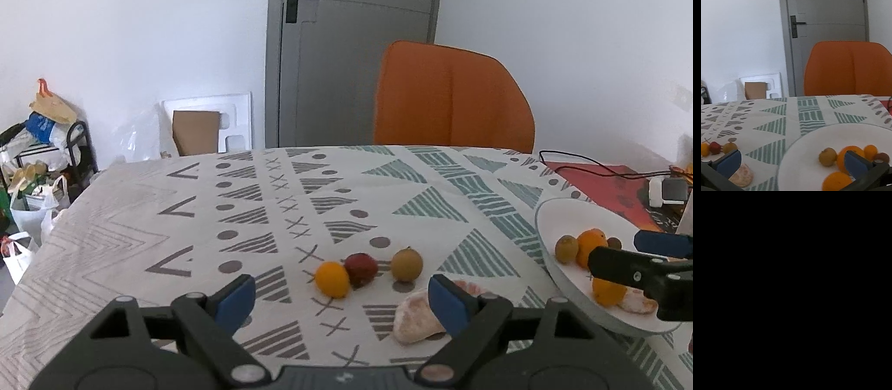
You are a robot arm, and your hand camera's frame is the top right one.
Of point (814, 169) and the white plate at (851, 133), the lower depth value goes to point (814, 169).
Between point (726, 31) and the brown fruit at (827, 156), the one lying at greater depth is point (726, 31).
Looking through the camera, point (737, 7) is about 1442 millimetres away.
